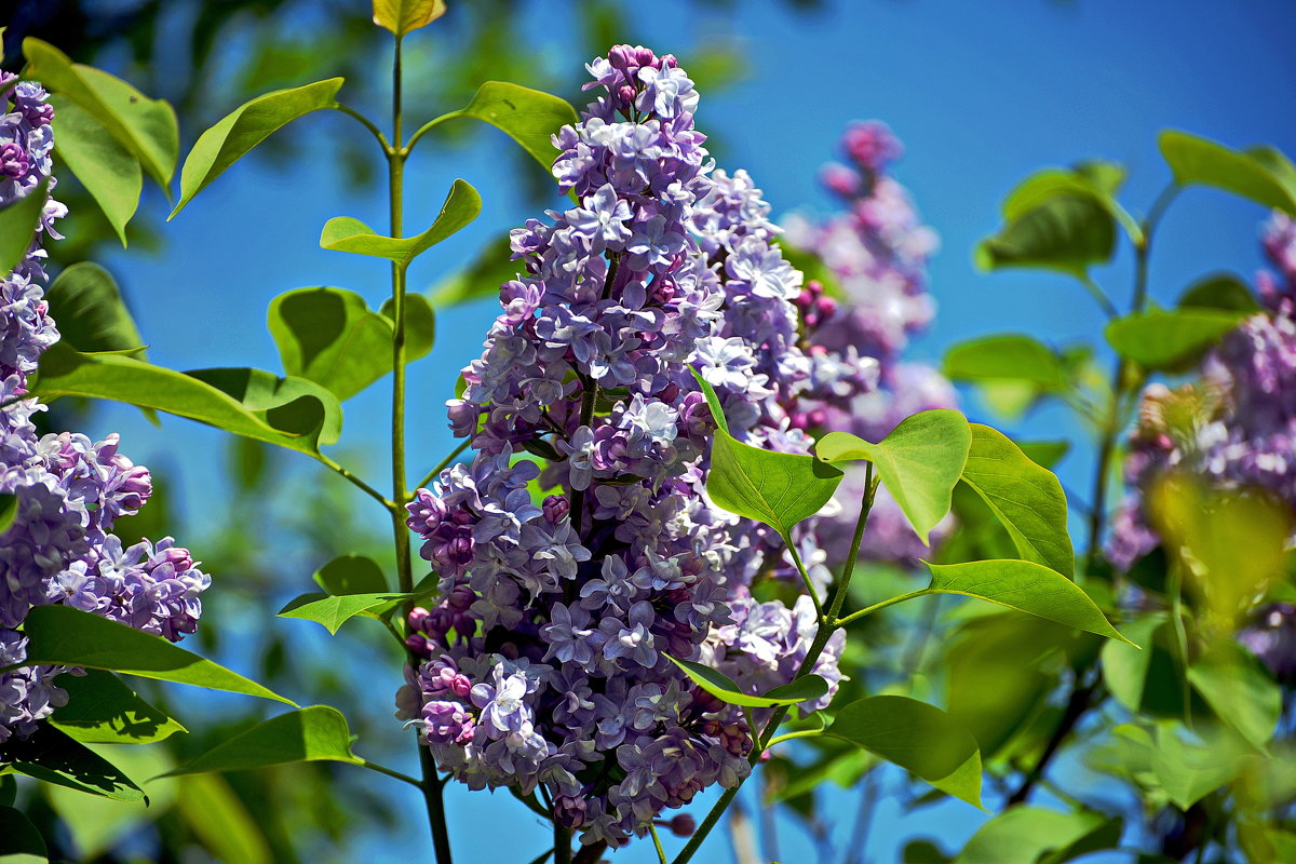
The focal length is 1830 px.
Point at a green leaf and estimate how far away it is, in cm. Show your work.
Location: (200, 396)
Opposite edges: (39, 368), (339, 422)
Size in pixels = √((339 - 39)² + (422 - 368)²) = 305 px
True size ≈ 7.4 cm
Depth = focal length · true size / size in pixels = 1830 · 7.4 / 305 = 44.4 cm
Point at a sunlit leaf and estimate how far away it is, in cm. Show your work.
Location: (124, 651)
Opposite edges: (24, 625), (291, 703)
Size in pixels = √((291 - 24)² + (703 - 625)²) = 278 px
True size ≈ 6.9 cm
Depth = focal length · true size / size in pixels = 1830 · 6.9 / 278 = 45.4 cm
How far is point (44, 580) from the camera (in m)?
0.463
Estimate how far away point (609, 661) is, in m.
0.470
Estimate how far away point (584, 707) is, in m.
0.471
